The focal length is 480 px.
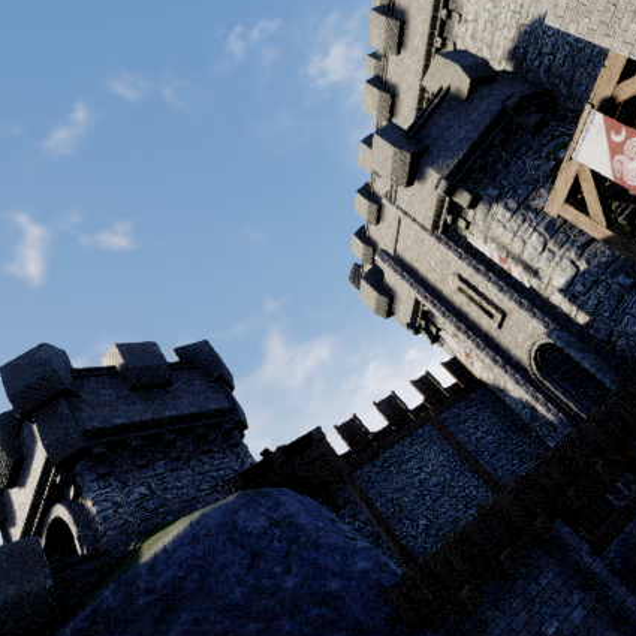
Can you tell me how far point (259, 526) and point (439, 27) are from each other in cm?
1882

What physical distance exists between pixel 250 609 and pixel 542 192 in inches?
522

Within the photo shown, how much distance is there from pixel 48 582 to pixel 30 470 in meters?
5.40

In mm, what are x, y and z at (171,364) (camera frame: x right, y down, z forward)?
(-5035, 1633, 17821)

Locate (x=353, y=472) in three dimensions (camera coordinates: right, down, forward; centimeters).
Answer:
(140, 557, 1733)

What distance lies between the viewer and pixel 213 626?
8.35m

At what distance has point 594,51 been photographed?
13.9 metres

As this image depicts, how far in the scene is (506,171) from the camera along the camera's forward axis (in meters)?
14.9

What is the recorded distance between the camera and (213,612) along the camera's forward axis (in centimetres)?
856

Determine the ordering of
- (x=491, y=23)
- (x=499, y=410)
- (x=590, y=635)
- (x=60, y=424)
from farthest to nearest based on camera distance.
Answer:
(x=499, y=410)
(x=491, y=23)
(x=60, y=424)
(x=590, y=635)

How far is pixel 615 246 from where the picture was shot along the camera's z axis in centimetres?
1012

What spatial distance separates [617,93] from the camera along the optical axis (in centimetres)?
892

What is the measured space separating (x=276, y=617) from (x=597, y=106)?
37.8 ft

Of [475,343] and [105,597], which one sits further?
[475,343]

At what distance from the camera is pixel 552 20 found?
852cm

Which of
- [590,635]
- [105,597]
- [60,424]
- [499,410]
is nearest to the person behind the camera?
[590,635]

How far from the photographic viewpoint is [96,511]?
12981 millimetres

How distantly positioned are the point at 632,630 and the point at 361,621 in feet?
15.8

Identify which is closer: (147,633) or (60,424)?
(147,633)

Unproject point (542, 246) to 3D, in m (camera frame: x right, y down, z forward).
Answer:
(6.87, -2.20, 13.79)

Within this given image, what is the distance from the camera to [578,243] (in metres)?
13.1

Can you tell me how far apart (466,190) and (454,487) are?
10448 mm

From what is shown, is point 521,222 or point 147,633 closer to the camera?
point 147,633
